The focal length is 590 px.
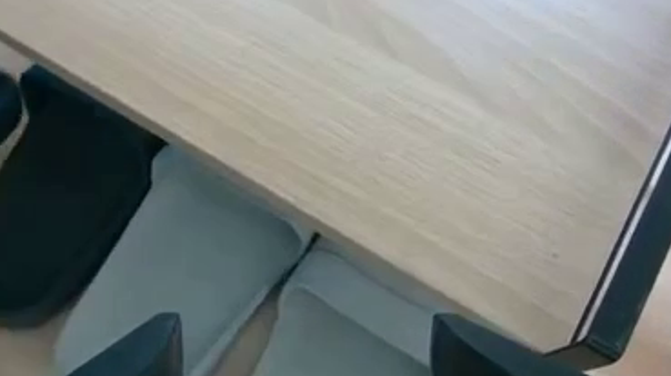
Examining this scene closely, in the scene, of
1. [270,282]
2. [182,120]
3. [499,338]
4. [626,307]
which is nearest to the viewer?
[499,338]

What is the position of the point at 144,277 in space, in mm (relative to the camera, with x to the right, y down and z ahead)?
(-105, 49, 314)

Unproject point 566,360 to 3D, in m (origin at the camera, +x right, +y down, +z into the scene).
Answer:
(0.070, 0.053, 0.186)

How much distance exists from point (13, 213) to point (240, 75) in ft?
0.621

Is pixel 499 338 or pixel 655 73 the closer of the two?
pixel 499 338

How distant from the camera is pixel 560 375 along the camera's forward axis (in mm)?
83

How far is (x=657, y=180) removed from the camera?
20.0 cm

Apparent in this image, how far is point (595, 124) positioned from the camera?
24.1 cm

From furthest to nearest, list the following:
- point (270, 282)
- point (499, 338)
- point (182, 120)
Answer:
point (270, 282) > point (182, 120) > point (499, 338)

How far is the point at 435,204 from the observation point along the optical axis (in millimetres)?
220

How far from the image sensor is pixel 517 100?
0.241 metres

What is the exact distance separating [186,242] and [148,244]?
2.2 centimetres

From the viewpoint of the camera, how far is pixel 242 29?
0.241 metres

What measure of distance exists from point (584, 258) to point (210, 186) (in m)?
0.194

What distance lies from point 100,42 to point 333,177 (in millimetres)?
109

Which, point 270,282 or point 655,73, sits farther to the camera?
point 270,282

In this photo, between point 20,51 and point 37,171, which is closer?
point 20,51

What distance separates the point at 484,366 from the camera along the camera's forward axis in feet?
0.287

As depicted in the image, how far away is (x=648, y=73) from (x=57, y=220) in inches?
11.98

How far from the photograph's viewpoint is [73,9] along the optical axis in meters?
0.239

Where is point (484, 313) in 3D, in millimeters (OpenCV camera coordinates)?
(50, 43, 206)

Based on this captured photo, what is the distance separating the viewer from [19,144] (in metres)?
0.346

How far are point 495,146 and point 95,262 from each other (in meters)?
0.228
